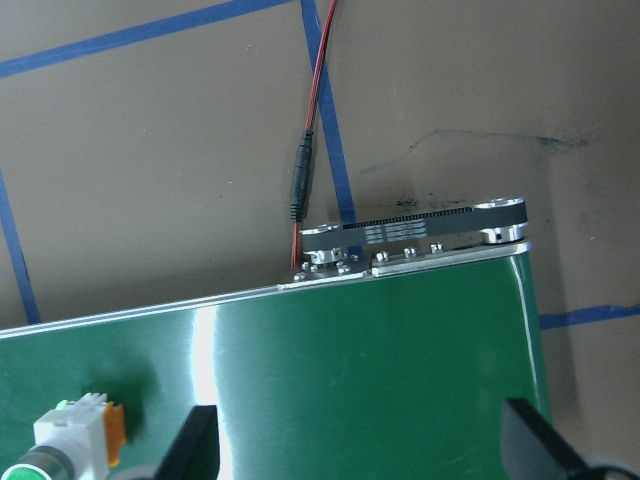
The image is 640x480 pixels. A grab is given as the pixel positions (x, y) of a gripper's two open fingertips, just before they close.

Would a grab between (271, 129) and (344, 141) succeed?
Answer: Yes

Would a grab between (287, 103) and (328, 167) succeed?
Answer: No

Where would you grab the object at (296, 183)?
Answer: [[277, 171], [326, 180]]

